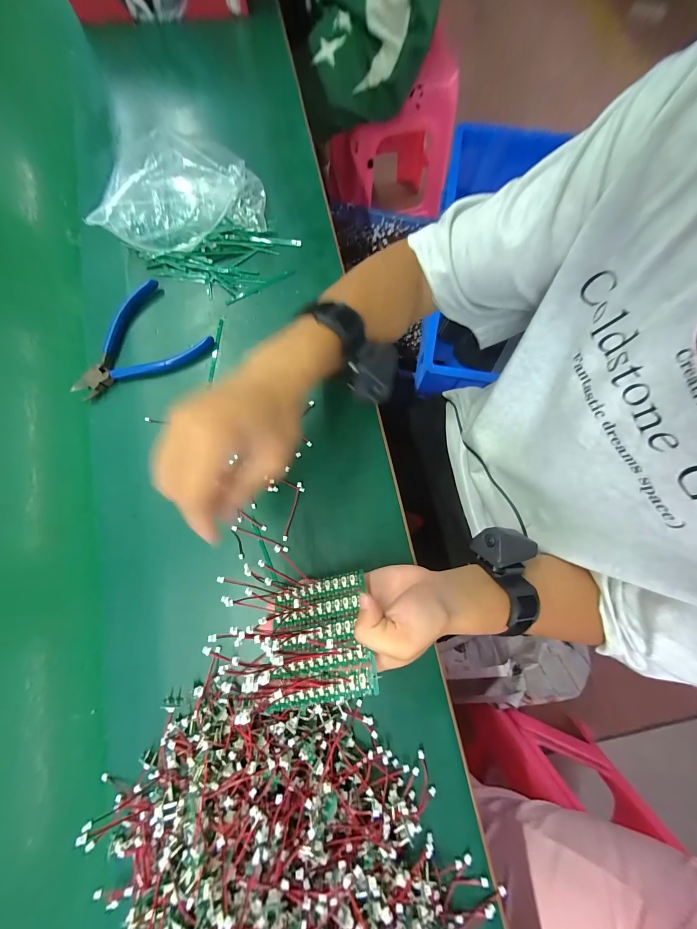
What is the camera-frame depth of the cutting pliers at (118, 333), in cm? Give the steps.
Opposite edges: (71, 390), (214, 338)
Actual size parallel to the image plane ≈ 16.5 cm
Apparent size = √((214 - 71)² + (390 - 338)²) = 152 px
Focal length ≈ 300 px
Depth = focal length · actual size / apparent size = 300 · 16.5 / 152 = 32.6 cm
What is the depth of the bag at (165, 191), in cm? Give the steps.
Opposite edges: (85, 219), (265, 219)
Actual size parallel to the image plane ≈ 20.1 cm
Apparent size = 265 - 85 = 180 px
Depth = focal length · actual size / apparent size = 300 · 20.1 / 180 = 33.5 cm
